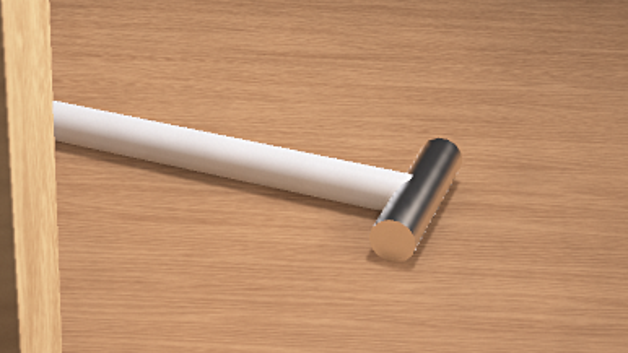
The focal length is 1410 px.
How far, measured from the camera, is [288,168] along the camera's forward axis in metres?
0.840

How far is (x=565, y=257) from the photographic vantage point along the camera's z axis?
807 mm

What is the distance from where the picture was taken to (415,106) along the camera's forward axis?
0.972 m

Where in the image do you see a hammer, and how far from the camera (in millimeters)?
(282,169), 841 millimeters

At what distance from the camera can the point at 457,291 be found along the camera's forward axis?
0.768 meters
